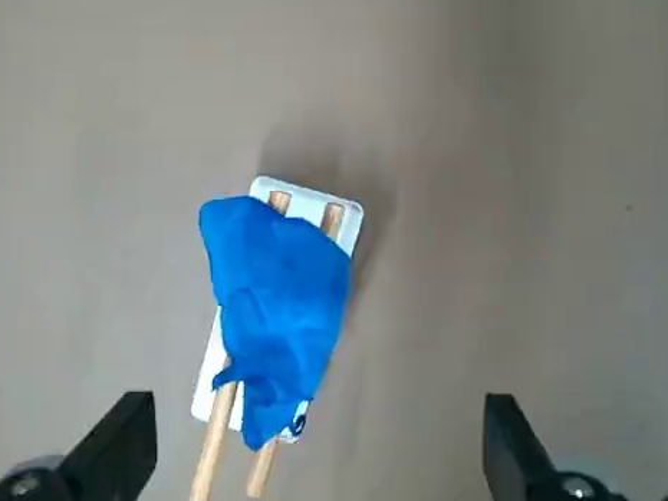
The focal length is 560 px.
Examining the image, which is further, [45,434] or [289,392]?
[45,434]

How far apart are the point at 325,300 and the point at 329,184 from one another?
0.17 m

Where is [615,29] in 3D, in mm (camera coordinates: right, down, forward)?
(267, -210, 507)

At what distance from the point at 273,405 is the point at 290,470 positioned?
0.21m

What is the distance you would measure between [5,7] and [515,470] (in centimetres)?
58.8

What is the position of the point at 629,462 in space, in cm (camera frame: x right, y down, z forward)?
(30.1, 21.6, 56.5)

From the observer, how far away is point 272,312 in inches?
15.11

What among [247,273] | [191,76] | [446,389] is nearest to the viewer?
[247,273]

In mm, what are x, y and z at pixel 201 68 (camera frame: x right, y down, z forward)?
(-123, -170, 515)

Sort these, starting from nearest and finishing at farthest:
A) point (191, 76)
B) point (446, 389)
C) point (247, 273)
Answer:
point (247, 273) < point (191, 76) < point (446, 389)

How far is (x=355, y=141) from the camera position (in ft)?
1.72

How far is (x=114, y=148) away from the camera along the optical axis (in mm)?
525

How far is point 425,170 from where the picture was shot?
0.53 m

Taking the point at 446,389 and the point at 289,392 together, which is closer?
the point at 289,392

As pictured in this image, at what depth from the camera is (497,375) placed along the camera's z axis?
1.820ft

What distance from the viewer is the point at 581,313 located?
1.789ft

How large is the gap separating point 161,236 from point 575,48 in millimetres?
432

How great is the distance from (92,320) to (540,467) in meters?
0.52

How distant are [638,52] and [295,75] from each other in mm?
328

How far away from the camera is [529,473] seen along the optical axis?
10.7 cm

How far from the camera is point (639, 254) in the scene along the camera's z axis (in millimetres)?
538

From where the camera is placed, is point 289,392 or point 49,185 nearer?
point 289,392

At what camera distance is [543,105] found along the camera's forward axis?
1.697 feet
